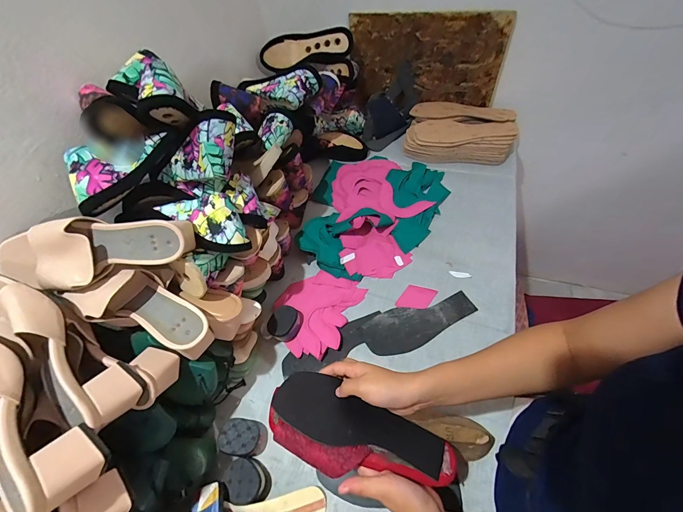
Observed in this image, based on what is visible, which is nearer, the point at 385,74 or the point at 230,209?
the point at 230,209

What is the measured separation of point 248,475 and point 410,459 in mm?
257

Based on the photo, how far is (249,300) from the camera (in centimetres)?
54.8

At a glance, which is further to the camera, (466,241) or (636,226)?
(636,226)

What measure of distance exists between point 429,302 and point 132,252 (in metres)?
0.492

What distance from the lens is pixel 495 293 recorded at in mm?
586

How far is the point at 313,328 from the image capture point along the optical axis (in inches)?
23.02

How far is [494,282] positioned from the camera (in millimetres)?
600

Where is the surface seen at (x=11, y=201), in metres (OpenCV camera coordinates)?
(-0.436, -0.072, 0.409)

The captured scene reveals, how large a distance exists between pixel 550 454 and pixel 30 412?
0.565 metres

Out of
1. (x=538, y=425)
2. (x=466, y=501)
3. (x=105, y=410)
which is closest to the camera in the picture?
(x=105, y=410)

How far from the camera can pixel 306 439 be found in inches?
14.04

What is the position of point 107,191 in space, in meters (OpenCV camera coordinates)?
(-0.321, -0.088, 0.425)

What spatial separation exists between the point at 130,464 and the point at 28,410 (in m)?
0.138

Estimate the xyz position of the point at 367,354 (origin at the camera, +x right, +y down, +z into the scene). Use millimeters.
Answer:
(46, 176, 558)

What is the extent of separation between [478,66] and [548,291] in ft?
3.412

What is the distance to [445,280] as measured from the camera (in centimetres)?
61.5

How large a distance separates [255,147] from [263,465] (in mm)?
570

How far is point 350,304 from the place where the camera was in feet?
2.013

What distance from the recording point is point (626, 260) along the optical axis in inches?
48.00

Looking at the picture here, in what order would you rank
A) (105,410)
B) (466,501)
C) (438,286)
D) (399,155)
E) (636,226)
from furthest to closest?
1. (636,226)
2. (399,155)
3. (438,286)
4. (466,501)
5. (105,410)

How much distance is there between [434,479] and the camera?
354 mm
